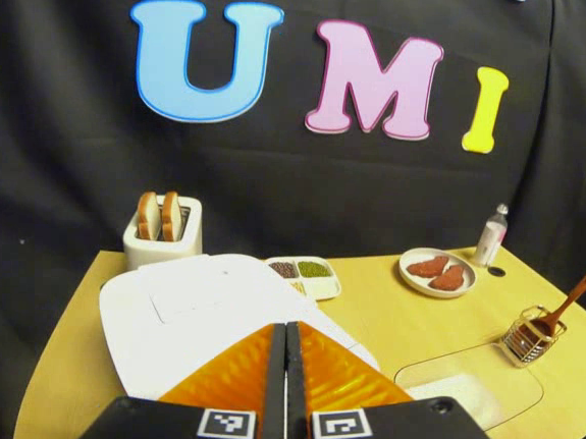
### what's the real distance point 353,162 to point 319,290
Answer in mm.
About 368 millimeters.

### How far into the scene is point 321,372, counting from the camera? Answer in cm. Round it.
About 11 centimeters.

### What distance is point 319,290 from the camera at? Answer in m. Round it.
About 0.66 meters.

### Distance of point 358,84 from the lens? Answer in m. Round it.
About 0.69 meters.

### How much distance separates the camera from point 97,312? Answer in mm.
About 513 millimeters.

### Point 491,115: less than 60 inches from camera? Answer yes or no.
Yes.

